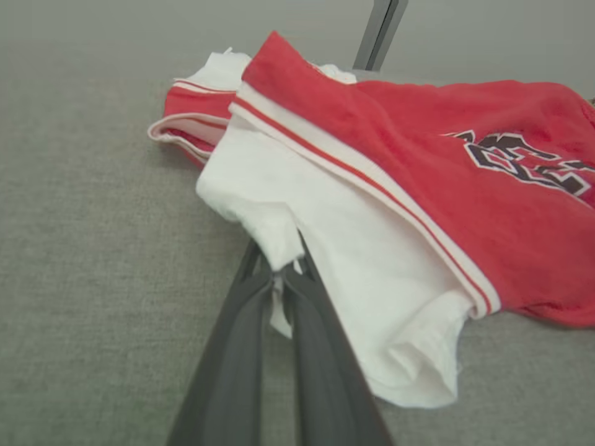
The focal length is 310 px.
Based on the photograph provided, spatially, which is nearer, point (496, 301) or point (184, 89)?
point (496, 301)

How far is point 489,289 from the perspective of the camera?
142 mm

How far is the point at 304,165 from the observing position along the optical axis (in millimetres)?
163

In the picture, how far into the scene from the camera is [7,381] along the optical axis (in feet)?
0.32

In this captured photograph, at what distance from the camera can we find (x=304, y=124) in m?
0.17

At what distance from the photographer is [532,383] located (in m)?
0.14

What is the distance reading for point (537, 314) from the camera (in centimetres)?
15.6

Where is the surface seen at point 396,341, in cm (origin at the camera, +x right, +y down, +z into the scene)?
(4.0, 4.8, 12.6)

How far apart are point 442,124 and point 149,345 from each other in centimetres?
24.7

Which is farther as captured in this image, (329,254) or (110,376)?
(329,254)

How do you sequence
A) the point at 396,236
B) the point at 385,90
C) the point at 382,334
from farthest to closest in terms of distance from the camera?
the point at 385,90 > the point at 396,236 > the point at 382,334

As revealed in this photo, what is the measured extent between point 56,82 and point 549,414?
358mm

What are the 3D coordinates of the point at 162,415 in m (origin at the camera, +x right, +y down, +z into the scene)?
(-0.046, 0.066, 0.101)

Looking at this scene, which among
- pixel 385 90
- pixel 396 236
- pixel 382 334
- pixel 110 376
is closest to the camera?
pixel 110 376

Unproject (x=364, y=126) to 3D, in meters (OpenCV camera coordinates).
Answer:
(0.037, -0.054, 0.169)

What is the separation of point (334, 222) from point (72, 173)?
0.14 metres

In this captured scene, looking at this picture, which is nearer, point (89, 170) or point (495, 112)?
point (89, 170)

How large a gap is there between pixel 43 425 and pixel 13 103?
0.21 m

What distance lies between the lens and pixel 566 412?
0.433 ft

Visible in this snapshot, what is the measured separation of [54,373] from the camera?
0.10 metres

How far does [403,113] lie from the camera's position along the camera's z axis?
0.24 meters

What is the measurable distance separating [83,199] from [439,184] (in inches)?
7.45

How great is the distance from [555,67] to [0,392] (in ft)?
3.27
